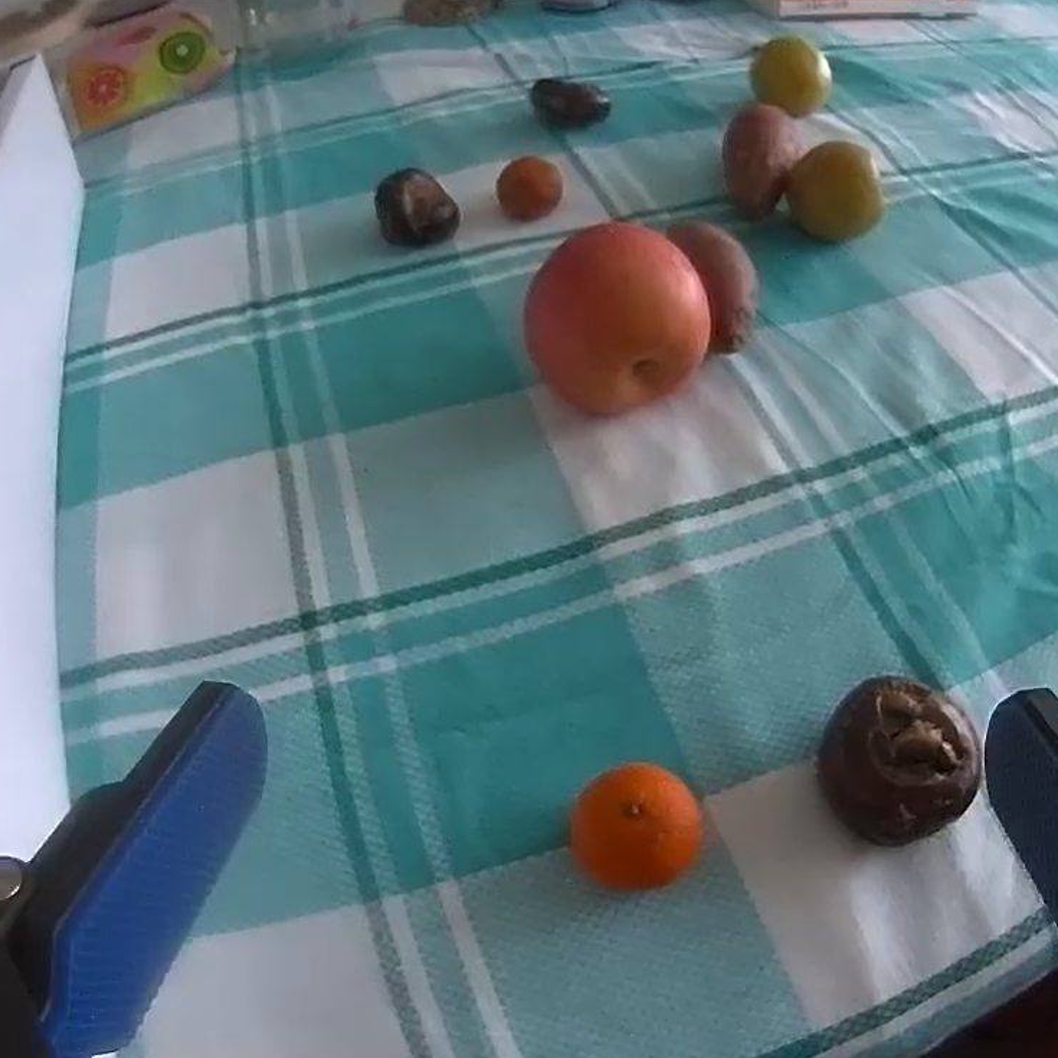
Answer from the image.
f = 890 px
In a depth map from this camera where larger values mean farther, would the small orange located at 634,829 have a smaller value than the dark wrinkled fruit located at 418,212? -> yes
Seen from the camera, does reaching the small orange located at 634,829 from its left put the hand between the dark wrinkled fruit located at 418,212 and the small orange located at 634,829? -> yes
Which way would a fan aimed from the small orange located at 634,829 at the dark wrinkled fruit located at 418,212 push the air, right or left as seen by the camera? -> left
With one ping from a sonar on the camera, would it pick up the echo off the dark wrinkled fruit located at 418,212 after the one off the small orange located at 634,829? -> yes
